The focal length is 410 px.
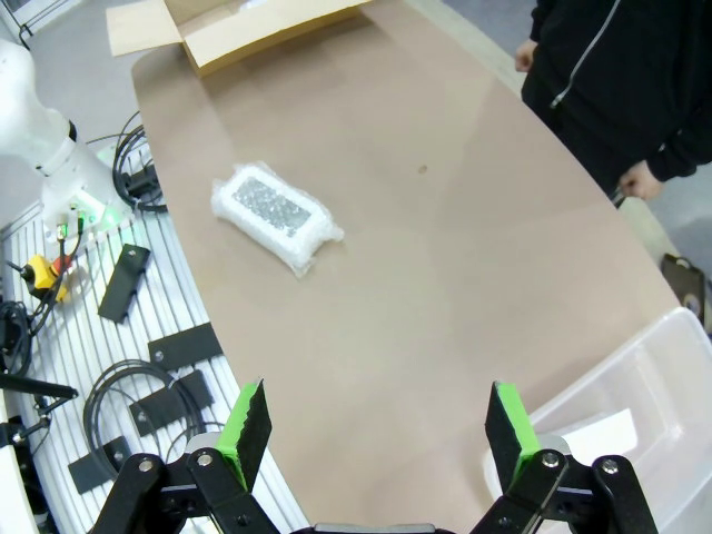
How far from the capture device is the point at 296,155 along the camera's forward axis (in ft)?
1.693

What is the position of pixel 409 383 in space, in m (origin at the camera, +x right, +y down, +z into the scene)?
(0.064, 0.106, 0.405)

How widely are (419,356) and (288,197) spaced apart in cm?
22.6

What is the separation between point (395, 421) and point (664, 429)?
35.7cm

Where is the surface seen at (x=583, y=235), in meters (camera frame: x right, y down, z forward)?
(0.286, -0.054, 0.434)

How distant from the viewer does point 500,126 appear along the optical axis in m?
0.499

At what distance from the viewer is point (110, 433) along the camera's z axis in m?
0.509

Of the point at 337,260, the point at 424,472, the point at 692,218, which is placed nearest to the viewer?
the point at 424,472

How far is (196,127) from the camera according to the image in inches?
21.98

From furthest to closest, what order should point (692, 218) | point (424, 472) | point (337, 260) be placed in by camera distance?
1. point (692, 218)
2. point (337, 260)
3. point (424, 472)

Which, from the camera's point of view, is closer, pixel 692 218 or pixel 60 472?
pixel 60 472

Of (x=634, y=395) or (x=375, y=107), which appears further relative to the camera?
(x=375, y=107)

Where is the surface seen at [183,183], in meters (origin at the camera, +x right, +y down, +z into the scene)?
(-0.229, -0.135, 0.524)

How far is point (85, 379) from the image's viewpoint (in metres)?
0.525

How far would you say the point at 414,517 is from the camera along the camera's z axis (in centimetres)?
35.6

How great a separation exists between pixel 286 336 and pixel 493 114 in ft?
1.319

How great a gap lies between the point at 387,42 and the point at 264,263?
0.412m

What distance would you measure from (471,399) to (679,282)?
3.968ft

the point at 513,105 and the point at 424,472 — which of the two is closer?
the point at 424,472

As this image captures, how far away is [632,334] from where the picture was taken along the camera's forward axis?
38.9cm

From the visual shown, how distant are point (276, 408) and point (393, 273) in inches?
7.73

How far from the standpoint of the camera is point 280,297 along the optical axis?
1.496ft

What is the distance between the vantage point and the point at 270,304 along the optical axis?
0.455m
